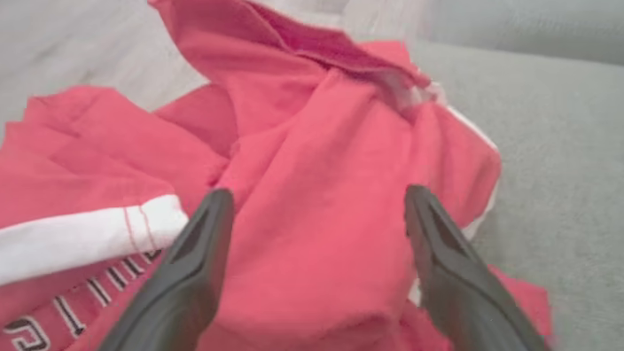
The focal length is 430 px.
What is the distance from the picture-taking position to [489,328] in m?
0.068

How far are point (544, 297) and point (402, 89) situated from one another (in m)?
0.108

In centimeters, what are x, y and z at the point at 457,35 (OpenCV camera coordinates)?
(21.3, -20.6, 62.4)

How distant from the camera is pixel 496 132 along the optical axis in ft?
0.919

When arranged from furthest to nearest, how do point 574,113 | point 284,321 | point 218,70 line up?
1. point 574,113
2. point 218,70
3. point 284,321

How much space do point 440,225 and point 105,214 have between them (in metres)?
0.101

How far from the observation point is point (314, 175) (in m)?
0.152

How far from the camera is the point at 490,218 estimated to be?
229 mm

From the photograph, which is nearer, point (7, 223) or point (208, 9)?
point (7, 223)

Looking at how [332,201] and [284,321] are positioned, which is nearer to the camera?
[284,321]

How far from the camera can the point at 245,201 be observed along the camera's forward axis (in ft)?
0.472

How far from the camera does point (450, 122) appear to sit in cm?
18.5

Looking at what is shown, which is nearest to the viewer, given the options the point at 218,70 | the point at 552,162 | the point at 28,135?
the point at 28,135

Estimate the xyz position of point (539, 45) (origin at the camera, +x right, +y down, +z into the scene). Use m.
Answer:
(0.270, -0.154, 0.503)

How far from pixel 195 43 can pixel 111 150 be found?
0.193 feet

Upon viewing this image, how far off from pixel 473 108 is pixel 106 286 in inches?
9.92

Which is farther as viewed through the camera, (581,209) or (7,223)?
(581,209)

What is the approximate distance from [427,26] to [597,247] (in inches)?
42.24

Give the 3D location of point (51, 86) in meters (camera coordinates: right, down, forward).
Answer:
(-0.576, -0.198, 0.951)

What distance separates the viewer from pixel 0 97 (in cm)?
92.0

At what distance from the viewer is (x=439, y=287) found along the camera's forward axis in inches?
3.19

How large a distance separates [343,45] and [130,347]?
16.0 cm

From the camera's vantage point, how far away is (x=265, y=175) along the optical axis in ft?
0.482
